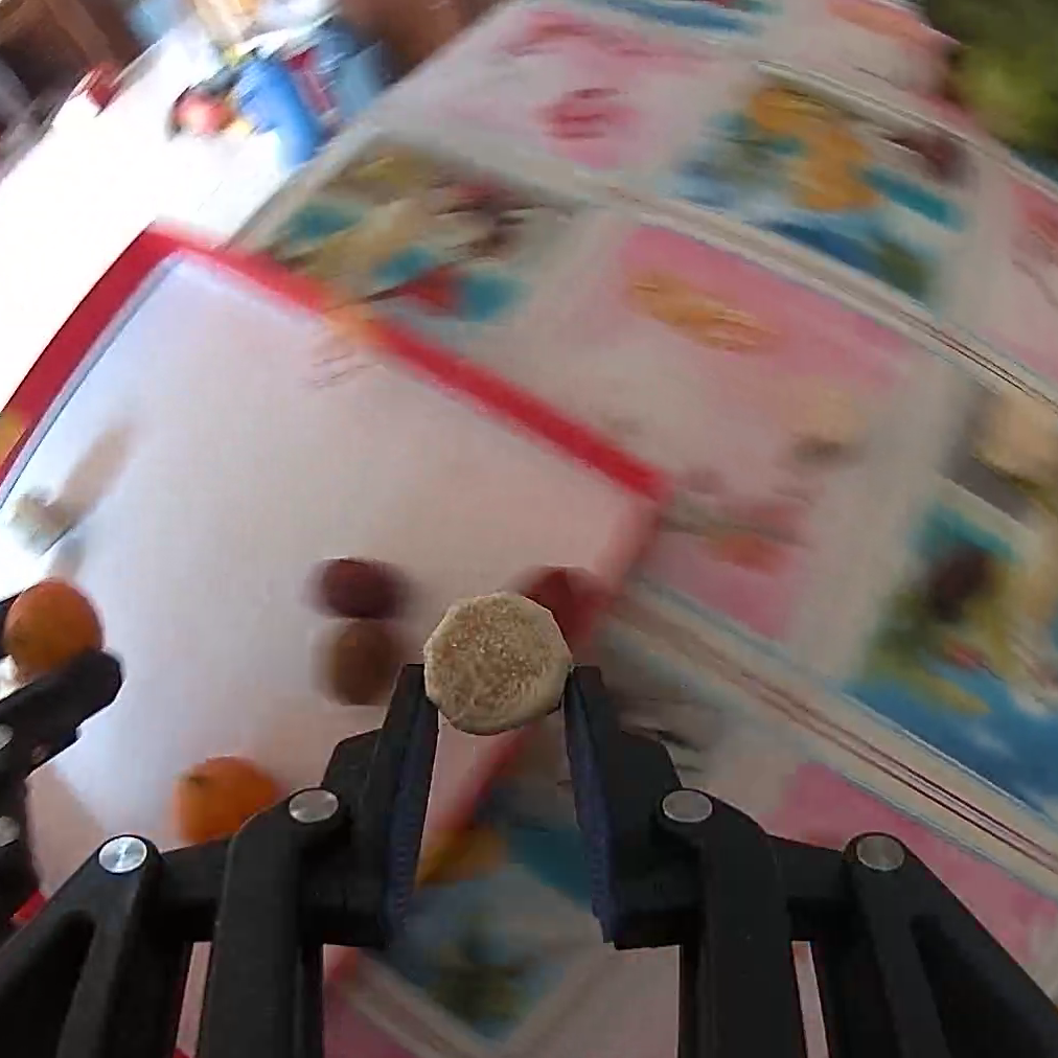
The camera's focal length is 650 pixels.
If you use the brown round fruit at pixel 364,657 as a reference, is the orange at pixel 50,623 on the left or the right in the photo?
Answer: left
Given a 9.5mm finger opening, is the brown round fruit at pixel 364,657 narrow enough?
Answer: nope
